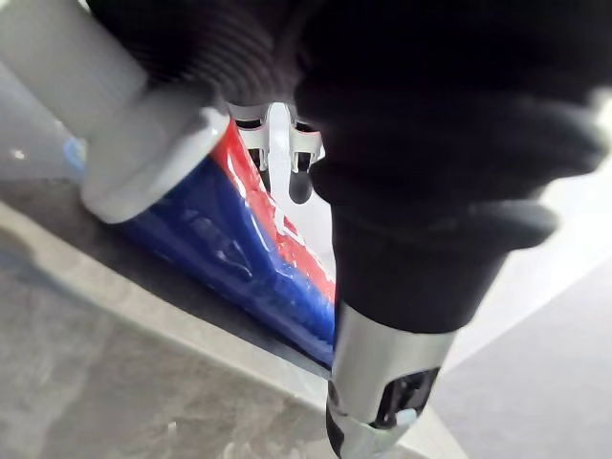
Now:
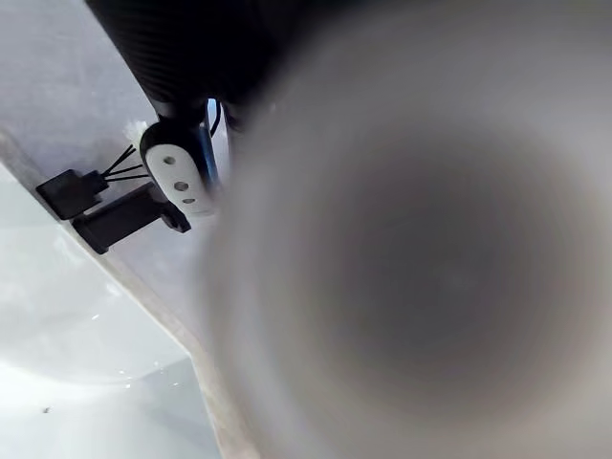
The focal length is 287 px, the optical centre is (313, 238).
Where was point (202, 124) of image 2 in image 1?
on the gripper
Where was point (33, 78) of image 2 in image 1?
out of view
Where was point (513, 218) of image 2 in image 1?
out of view
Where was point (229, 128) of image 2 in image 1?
on the gripper
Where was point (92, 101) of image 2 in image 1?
out of view
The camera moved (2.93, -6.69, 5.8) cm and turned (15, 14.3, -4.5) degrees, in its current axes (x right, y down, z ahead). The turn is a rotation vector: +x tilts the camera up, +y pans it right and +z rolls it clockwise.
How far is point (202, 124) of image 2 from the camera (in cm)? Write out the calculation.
Same point in image 1: it moves with the camera, so can't triangulate
Depth ≈ 7.2 cm
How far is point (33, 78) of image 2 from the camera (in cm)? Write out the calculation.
Same point in image 1: out of view, so can't triangulate
Depth ≈ 30.4 cm
